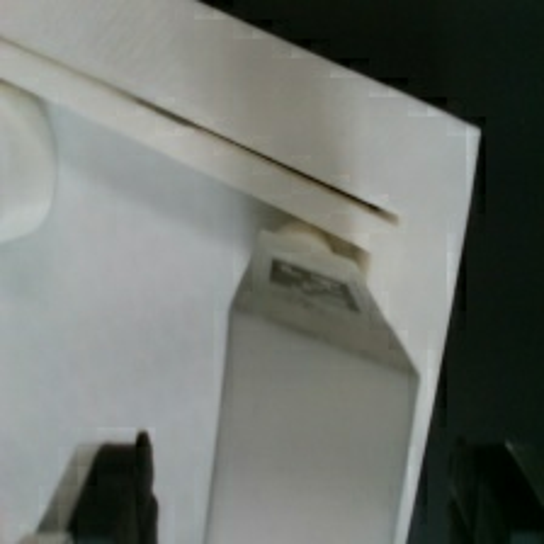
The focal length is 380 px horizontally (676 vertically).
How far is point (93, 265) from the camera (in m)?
0.15
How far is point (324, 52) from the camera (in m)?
0.14
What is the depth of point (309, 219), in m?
0.12
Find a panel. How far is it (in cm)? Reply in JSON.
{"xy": [146, 292], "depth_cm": 15.4}
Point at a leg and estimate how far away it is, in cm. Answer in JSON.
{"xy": [316, 365], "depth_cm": 6.1}
